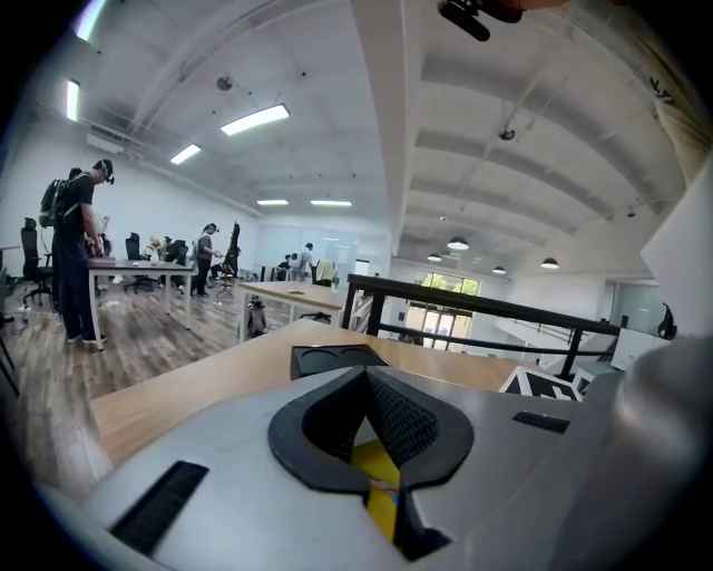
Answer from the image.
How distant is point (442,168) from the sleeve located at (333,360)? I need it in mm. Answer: 4170 mm
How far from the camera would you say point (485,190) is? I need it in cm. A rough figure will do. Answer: 317 cm
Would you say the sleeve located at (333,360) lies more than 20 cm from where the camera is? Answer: yes
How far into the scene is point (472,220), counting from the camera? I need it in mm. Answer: 4381 mm
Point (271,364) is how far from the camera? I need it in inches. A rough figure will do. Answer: 15 in
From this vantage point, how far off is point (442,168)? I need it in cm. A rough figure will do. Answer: 298 cm
